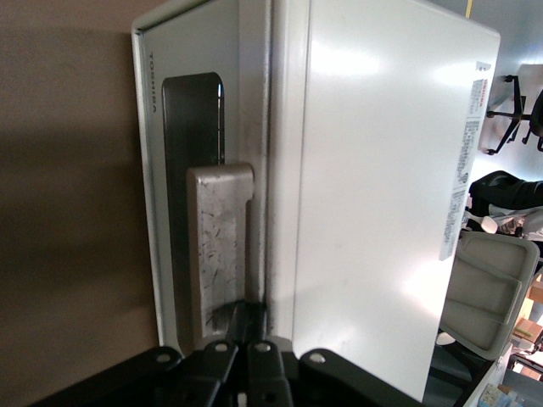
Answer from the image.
**Question:** What's the camera depth reading for the bar handle at (221,246) in cm? Answer in a sentence.
**Answer:** Relative to the camera, the bar handle at (221,246) sits at a depth of 14.3 centimetres.

**Question:** i need the depth for the oven door at (162,213)
Measure in cm. Answer in a sentence.
**Answer:** The range from the camera to the oven door at (162,213) is 26.3 centimetres.

**Question:** Pick the farther one: the surface at (411,139) or the surface at (315,192). Answer in a sentence.
**Answer:** Given the surface at (411,139) and the surface at (315,192), the farther one from the lens is the surface at (411,139).

**Question:** Based on this photo, what's the distance between the surface at (179,53) and the surface at (294,207) in cm? Answer in a sentence.
**Answer:** In the real scene, the surface at (179,53) and the surface at (294,207) are separated by 12.0 centimetres, point to point.

**Question:** At what distance from the camera does the surface at (94,159) appear in cm? Tell me briefly.
**Answer:** The depth of the surface at (94,159) is 27.2 centimetres.

**Question:** the depth at the surface at (294,207) in cm? Use a full sentence.
**Answer:** The distance from the camera to the surface at (294,207) comes out to 14.4 centimetres.

